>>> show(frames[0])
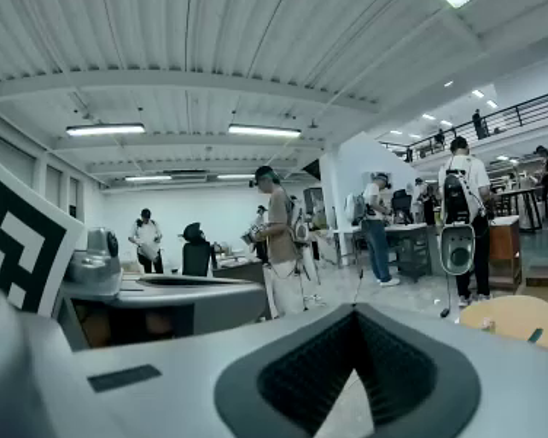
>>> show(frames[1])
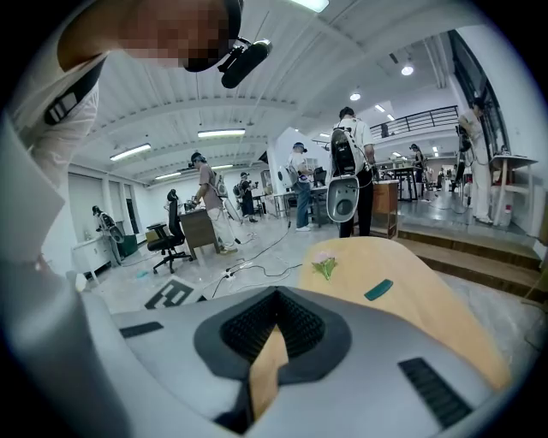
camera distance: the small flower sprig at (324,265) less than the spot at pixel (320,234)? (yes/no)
Yes.
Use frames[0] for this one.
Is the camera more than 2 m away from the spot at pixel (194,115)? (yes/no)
Yes.
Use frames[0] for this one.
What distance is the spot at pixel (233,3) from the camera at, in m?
Approximately 1.41 m.
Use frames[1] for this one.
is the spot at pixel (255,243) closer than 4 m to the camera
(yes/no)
Yes.
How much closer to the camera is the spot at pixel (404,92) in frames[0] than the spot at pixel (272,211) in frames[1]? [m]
1.89 m.
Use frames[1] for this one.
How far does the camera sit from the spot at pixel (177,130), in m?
Approximately 2.39 m.
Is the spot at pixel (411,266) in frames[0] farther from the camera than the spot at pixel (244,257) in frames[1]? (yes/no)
Yes.
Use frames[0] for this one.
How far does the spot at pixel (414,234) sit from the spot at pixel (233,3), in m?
Approximately 3.36 m.
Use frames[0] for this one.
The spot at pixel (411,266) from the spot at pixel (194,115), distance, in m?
Approximately 4.03 m.
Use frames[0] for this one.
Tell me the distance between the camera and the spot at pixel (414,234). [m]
Approximately 2.66 m.
